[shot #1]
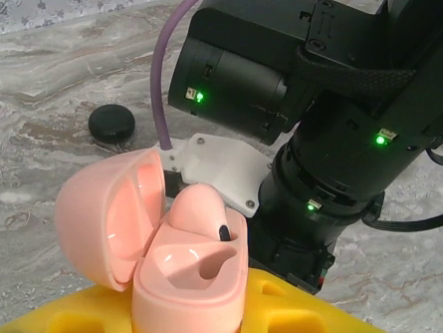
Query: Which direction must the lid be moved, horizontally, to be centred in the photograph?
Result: right
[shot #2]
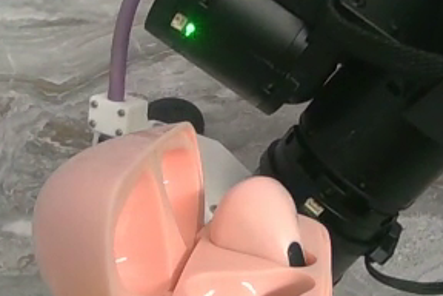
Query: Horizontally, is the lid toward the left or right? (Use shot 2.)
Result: left
